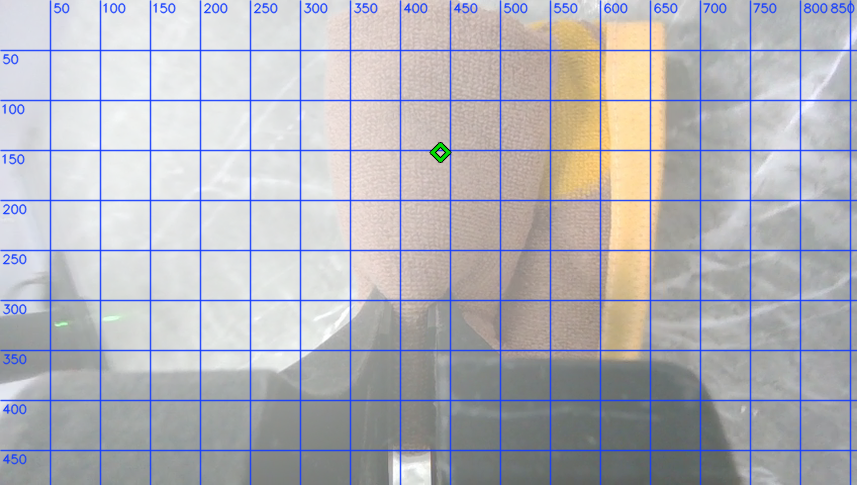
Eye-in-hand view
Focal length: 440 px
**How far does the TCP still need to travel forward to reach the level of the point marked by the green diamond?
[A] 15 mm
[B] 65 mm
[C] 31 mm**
A

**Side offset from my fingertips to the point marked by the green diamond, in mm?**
Right: 7 mm.

